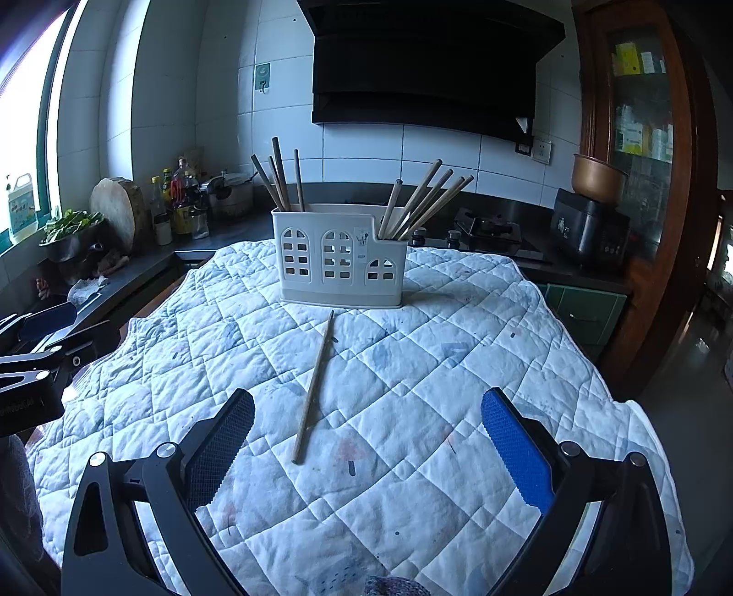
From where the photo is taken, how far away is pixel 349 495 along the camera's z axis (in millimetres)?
186

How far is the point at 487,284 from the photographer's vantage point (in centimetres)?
50.9

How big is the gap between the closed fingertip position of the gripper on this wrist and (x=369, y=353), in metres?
0.208

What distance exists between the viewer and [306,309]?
0.413 m

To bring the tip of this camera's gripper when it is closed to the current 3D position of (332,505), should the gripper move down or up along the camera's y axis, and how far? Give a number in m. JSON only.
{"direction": "down", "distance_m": 0.111}

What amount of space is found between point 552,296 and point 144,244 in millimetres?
1355

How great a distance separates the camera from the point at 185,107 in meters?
0.837

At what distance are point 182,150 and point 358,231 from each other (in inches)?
46.24

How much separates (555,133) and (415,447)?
137.3 cm

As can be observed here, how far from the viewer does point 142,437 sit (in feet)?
0.651

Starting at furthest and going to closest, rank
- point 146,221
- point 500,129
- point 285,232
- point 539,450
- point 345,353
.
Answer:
1. point 500,129
2. point 146,221
3. point 285,232
4. point 345,353
5. point 539,450

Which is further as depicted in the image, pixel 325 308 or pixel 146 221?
pixel 146 221

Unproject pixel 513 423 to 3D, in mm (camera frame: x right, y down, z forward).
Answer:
(49, 37, 80)

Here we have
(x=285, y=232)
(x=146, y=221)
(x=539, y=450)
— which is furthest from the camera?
(x=146, y=221)

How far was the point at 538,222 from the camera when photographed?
3.493 ft

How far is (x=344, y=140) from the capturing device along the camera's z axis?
3.304 feet

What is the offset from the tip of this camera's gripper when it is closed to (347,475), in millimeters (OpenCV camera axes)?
(-15, 95, 72)

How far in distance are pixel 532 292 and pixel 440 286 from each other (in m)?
0.188

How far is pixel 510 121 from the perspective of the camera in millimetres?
832

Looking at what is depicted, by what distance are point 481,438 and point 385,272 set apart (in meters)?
0.256

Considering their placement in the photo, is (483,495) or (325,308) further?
(325,308)

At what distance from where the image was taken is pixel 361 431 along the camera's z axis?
0.242 meters

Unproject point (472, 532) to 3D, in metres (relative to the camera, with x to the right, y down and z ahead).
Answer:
(0.080, 0.166, 0.153)

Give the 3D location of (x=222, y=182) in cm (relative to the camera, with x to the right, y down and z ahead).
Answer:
(-53.9, -49.0, 88.5)

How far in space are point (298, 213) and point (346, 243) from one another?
7.8 centimetres

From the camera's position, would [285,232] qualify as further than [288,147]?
No

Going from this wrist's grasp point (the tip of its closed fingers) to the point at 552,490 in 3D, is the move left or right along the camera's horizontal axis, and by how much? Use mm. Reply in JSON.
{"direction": "right", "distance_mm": 48}
